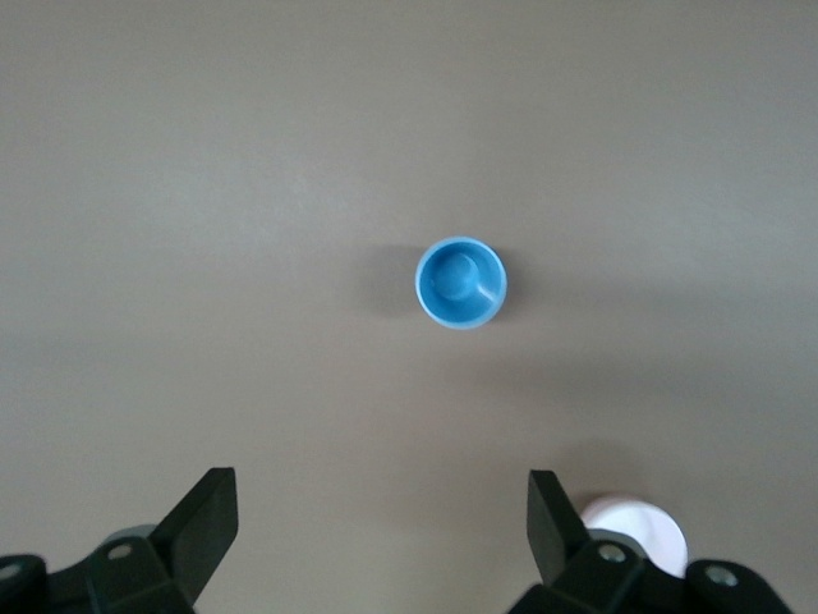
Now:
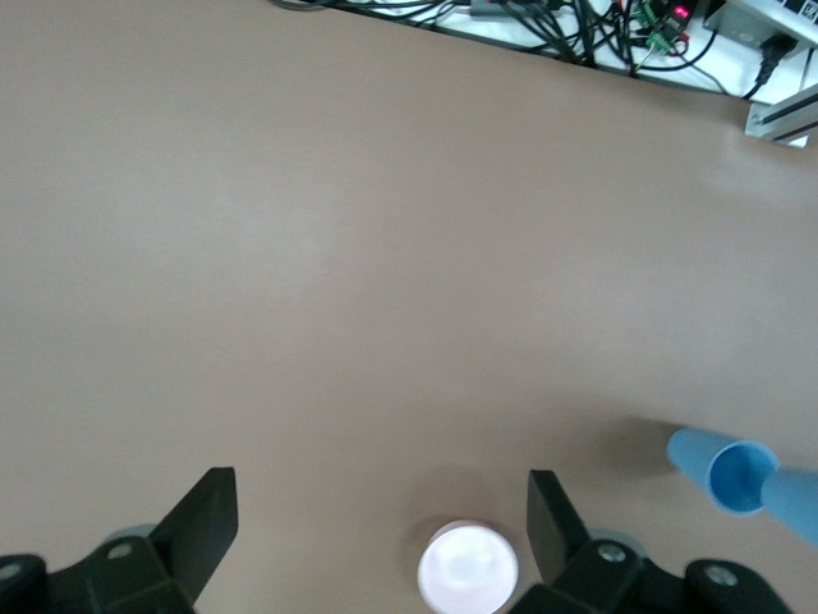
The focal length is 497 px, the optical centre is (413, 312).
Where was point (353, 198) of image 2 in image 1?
[448, 159]
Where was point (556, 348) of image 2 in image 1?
[700, 295]
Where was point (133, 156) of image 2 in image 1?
[197, 151]
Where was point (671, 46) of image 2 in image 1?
out of view
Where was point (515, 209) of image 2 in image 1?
[637, 141]
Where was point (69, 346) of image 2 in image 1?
[167, 367]
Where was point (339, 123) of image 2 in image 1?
[420, 73]
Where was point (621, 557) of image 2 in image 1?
on the gripper
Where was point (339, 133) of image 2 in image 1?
[421, 85]
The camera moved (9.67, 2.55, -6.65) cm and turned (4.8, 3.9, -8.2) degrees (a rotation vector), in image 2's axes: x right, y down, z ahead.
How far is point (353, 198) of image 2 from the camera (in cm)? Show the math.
Same point in image 1: (448, 159)
Lens distortion: small
Corrected for the turn = (448, 159) rotated by (-4.8, -3.9, 8.2) degrees = (432, 208)
Shift in x = 432 − 353 = 79 px
Pixels from centre = 432 − 413 = 19 px
Depth = (focal length × move right − pixels from centre × move ahead) ÷ shift = (497 × 9.67 − 19 × (-6.65)) ÷ 79 = (4805.99 − (-126.35)) ÷ 79 = 4932.34 ÷ 79 = 62.4 cm
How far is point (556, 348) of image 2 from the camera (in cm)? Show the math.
Same point in image 1: (700, 295)
Lens distortion: small
Corrected for the turn = (700, 295) rotated by (-4.8, -3.9, 8.2) degrees = (654, 374)
Shift in x = 654 − 556 = 98 px
Pixels from centre = 654 − 413 = 241 px
Depth = (focal length × move right − pixels from centre × move ahead) ÷ shift = (497 × 9.67 − 241 × (-6.65)) ÷ 98 = (4805.99 − (-1602.65)) ÷ 98 = 6408.64 ÷ 98 = 65.4 cm
